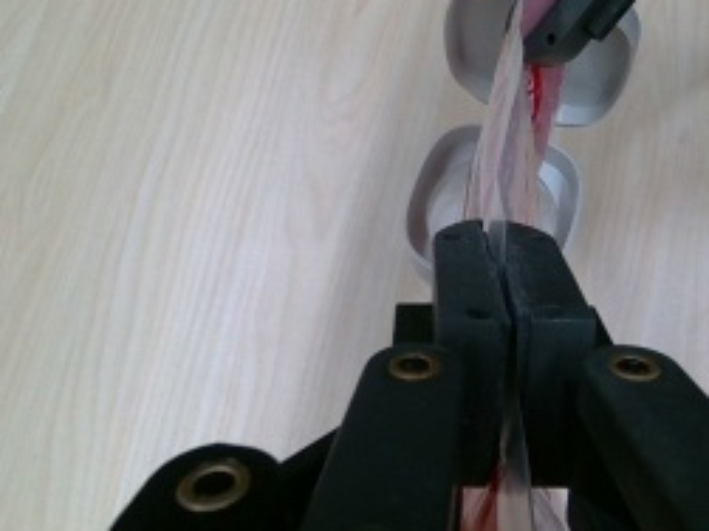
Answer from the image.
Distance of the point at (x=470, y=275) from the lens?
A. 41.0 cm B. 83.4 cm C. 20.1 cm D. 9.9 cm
D
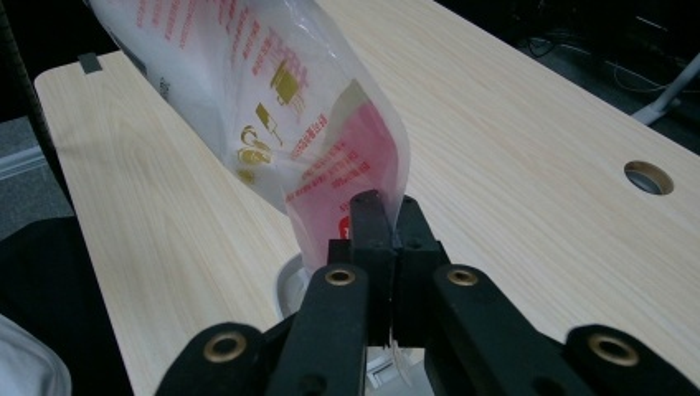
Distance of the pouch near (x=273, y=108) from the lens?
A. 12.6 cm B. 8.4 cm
A
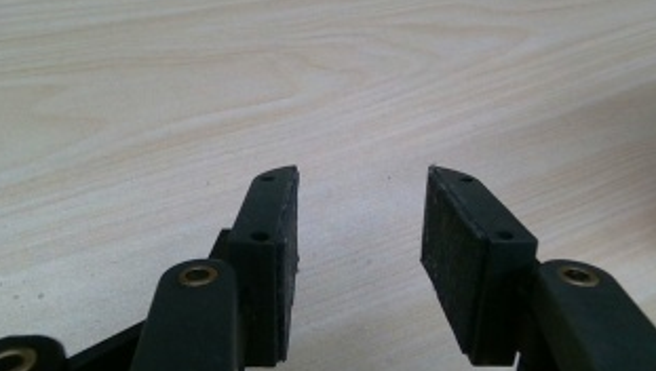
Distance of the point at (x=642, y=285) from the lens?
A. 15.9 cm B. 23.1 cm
A
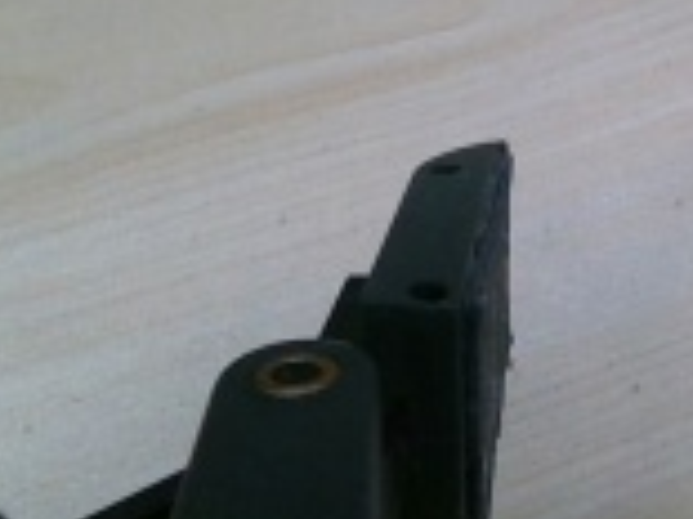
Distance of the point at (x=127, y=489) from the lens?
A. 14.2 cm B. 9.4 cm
A
